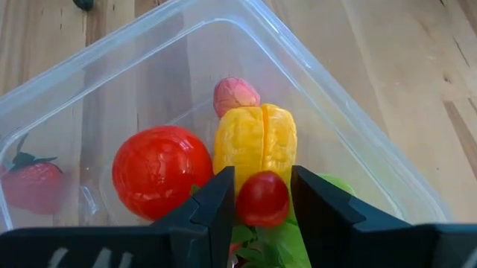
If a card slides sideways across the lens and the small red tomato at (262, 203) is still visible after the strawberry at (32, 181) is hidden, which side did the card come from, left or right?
left
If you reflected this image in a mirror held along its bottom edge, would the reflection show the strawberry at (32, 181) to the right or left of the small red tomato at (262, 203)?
left
